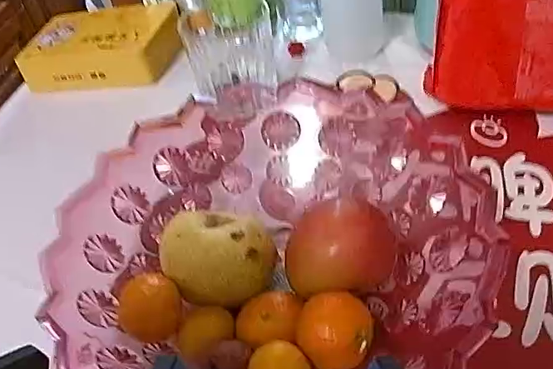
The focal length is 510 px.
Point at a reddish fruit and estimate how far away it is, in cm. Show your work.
Location: (340, 246)
Edges: (285, 252), (395, 241)
Size in the image = √((395 - 285)² + (252 - 241)²) = 111 px
Real size ≈ 6.4 cm
Depth = focal length · real size / size in the image = 510 · 6.4 / 111 = 29.4 cm
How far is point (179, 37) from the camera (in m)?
0.540
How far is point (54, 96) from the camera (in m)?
0.535
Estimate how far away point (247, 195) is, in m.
0.380
